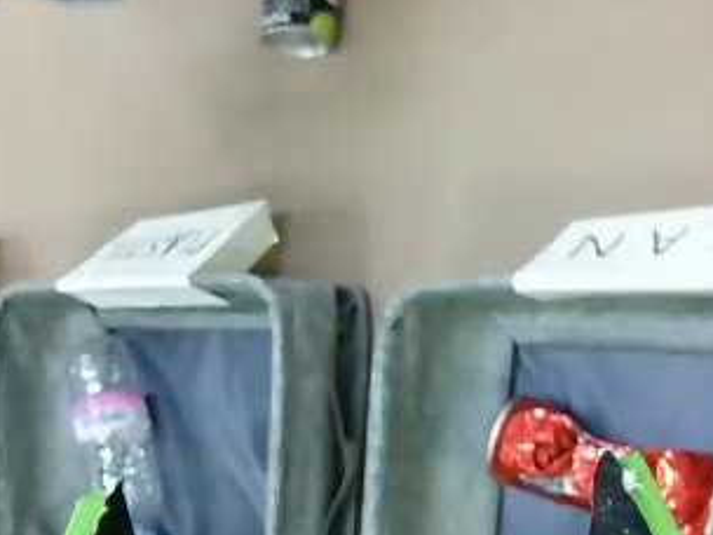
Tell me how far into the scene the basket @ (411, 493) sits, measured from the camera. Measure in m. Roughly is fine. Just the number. 0.46
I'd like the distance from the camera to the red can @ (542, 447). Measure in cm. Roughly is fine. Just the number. 43
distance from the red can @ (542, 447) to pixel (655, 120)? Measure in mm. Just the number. 202
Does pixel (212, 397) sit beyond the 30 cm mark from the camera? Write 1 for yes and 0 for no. 1
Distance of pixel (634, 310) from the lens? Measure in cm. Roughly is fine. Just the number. 44
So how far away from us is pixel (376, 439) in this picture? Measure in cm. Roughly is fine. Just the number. 43
